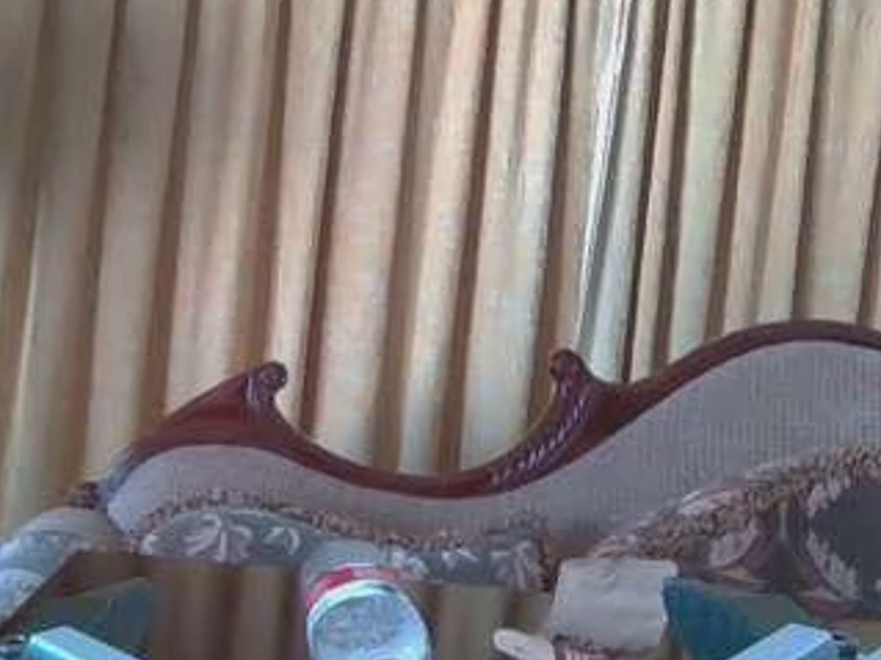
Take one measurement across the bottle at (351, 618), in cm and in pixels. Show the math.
Actual span ≈ 6.7 cm
Endpoints: (307, 618), (421, 618)
Span in the image = 421 - 307 = 114 px
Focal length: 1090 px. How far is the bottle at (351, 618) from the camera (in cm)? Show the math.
Distance from the camera = focal length · actual span / span in the image = 1090 · 6.7 / 114 = 64.1 cm
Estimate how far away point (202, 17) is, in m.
2.538
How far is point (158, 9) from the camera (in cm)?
253.0
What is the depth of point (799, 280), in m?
2.654
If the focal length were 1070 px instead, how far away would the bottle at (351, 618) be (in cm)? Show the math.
Distance from the camera = focal length · actual span / span in the image = 1070 · 6.7 / 114 = 62.9 cm
